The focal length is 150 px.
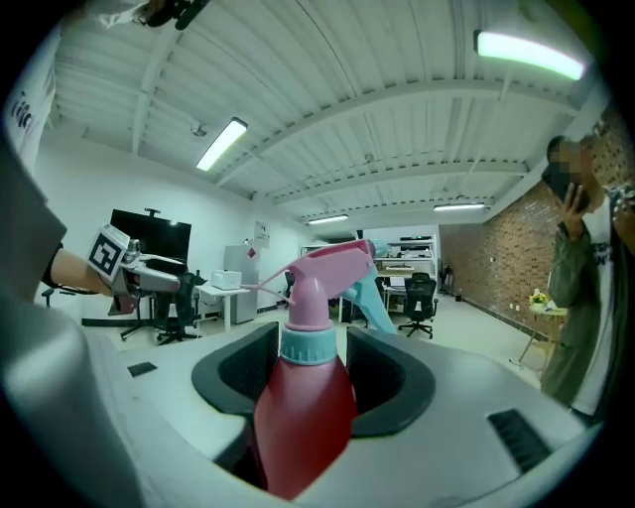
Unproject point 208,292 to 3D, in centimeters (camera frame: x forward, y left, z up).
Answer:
(156.3, 127.5, -48.7)

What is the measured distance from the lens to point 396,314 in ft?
10.142

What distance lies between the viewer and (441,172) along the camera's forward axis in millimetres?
1757

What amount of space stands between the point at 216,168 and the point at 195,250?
4.928ft

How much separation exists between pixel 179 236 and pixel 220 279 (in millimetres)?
885

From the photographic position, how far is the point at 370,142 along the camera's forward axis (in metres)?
1.692

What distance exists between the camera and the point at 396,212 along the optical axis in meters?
3.591

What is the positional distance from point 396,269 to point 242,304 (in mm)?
3113

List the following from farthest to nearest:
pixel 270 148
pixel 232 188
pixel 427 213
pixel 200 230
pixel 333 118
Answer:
pixel 427 213, pixel 232 188, pixel 200 230, pixel 270 148, pixel 333 118

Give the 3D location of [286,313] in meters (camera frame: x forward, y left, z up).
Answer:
(3.180, 0.633, -1.365)

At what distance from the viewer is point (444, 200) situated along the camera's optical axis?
268.3 cm

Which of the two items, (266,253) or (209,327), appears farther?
(266,253)

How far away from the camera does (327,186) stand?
2769 mm

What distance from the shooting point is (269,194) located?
3.233 meters

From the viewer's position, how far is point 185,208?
6.504 ft

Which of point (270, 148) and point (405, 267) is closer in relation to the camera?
point (270, 148)

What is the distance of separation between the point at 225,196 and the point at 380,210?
348.4 cm

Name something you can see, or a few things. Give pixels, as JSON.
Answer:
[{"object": "bottle", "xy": [303, 397]}]
